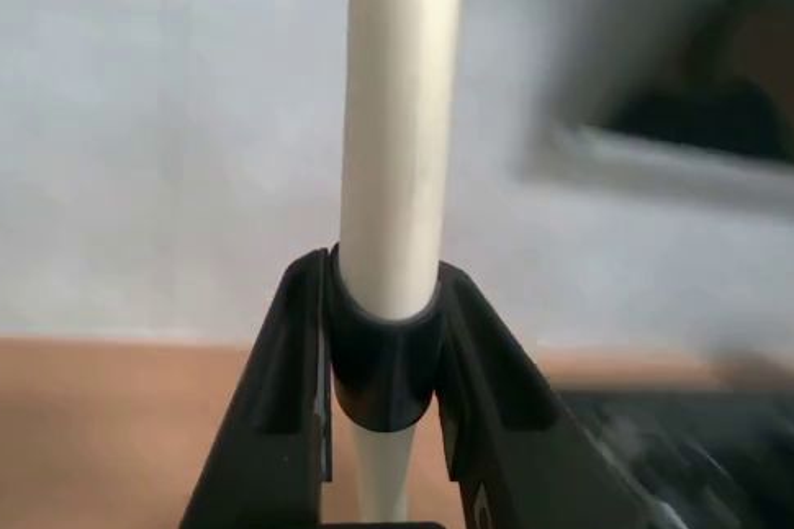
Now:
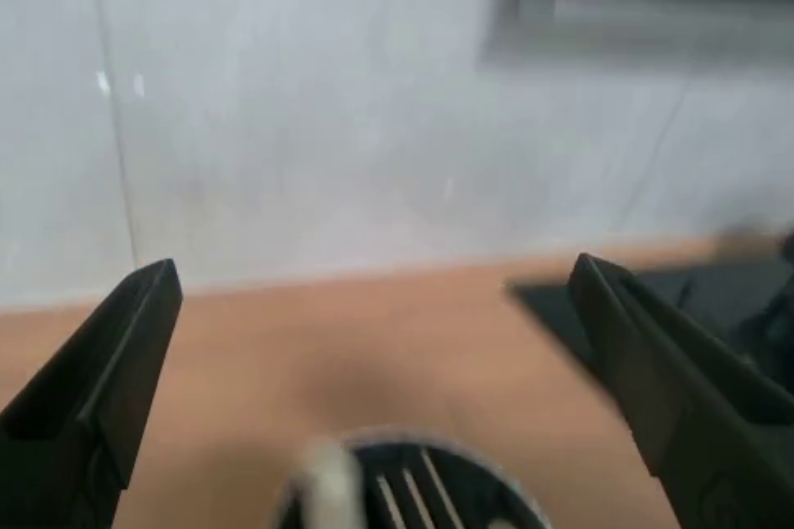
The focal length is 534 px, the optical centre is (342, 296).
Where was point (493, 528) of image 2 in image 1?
out of view
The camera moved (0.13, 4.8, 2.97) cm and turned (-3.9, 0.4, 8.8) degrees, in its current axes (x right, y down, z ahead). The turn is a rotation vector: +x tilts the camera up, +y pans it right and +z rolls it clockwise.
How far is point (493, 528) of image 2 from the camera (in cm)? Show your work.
Match in image 1: out of view, so can't triangulate
Depth: about 27.7 cm
